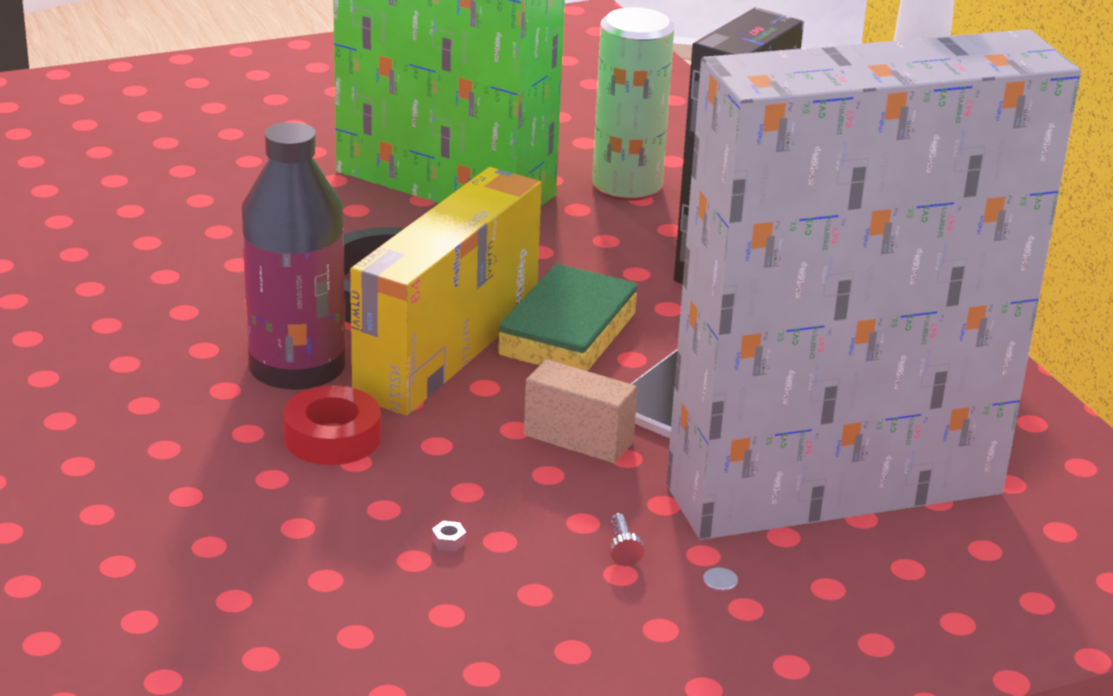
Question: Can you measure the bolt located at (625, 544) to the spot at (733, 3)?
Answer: 1.66 m

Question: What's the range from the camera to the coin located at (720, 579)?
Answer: 1.12 m

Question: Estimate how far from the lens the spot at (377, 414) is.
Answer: 1.22 m

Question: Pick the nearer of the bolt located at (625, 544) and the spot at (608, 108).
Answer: the bolt located at (625, 544)

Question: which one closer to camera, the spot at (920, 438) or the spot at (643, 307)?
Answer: the spot at (920, 438)

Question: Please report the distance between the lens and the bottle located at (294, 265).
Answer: 1.23 m

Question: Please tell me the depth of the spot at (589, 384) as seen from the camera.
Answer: 1.22 m

